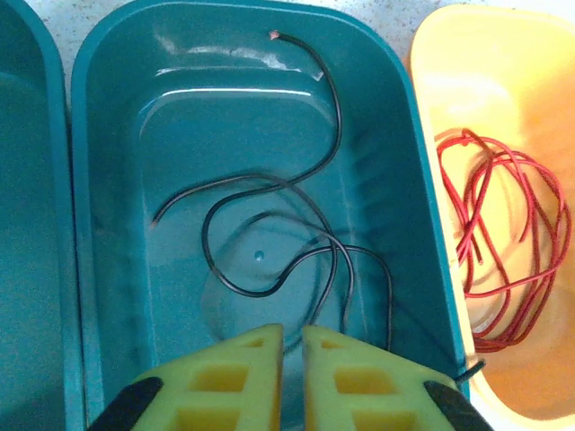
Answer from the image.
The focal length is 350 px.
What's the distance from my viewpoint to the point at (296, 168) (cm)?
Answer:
That's 22.9 cm.
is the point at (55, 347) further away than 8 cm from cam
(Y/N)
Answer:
Y
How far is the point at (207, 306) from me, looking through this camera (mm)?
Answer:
Estimated at 199 mm.
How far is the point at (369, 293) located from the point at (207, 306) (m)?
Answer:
My estimate is 0.101 m.
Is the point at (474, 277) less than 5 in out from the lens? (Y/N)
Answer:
N
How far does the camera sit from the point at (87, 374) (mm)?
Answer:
124 mm, roughly.
